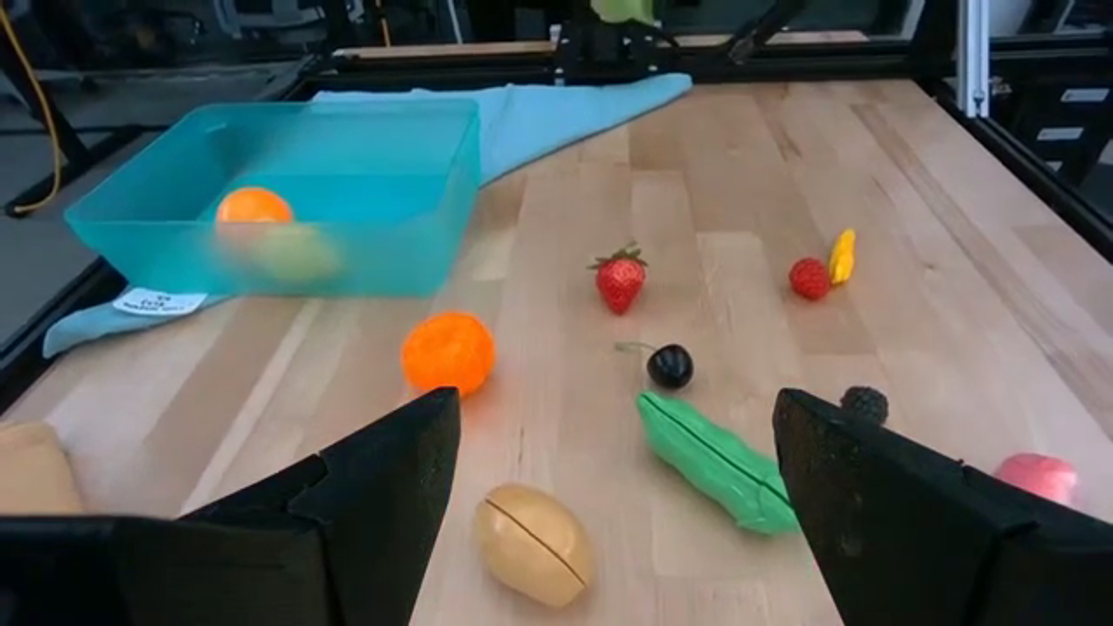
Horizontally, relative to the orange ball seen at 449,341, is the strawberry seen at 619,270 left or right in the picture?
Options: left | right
right
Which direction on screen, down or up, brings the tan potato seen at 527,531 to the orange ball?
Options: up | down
up
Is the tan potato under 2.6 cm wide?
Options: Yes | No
No
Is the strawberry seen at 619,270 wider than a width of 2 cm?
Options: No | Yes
Yes
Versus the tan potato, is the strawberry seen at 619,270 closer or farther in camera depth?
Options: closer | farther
farther
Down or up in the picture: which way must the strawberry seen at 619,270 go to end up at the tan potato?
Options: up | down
down
